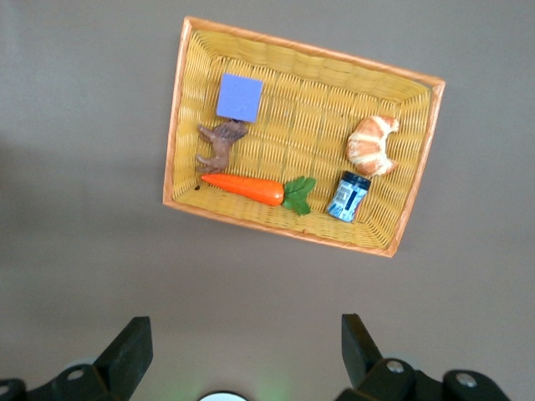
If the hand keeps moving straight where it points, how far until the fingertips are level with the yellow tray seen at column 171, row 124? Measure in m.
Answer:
0.339m
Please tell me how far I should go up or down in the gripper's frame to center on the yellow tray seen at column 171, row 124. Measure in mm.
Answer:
137mm up
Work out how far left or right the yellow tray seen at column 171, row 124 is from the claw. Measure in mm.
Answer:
132mm left
